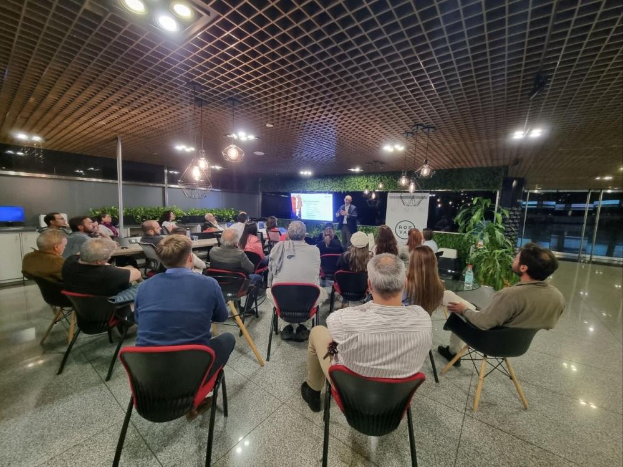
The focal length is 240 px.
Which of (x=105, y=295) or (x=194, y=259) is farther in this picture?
(x=194, y=259)

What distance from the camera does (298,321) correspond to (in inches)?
92.8

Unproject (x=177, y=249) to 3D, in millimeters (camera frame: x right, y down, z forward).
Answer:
(-831, 102, 1477)

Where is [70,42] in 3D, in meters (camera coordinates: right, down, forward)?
(-1.88, -1.49, 1.86)

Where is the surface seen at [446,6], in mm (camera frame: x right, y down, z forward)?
(786, -1317, 1386)

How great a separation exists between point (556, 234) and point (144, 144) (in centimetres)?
1562

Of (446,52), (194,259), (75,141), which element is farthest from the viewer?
(75,141)

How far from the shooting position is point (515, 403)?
1944 millimetres

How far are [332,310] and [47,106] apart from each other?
15.4 feet

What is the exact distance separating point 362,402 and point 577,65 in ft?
9.73

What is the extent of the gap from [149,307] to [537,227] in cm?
1353

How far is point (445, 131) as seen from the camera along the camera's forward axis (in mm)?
3642

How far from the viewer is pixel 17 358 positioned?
7.42 feet

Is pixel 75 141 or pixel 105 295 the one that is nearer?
pixel 105 295

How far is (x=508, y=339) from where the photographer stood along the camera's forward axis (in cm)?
173

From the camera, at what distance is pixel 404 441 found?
1.61 meters

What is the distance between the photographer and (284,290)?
2.25 m

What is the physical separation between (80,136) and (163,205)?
147 inches

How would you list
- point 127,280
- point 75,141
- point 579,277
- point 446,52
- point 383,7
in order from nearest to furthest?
1. point 383,7
2. point 446,52
3. point 127,280
4. point 75,141
5. point 579,277

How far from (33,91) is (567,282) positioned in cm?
1032

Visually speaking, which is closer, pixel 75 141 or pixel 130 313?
pixel 130 313

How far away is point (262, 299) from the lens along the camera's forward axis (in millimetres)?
3988

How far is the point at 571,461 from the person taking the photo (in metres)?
1.49
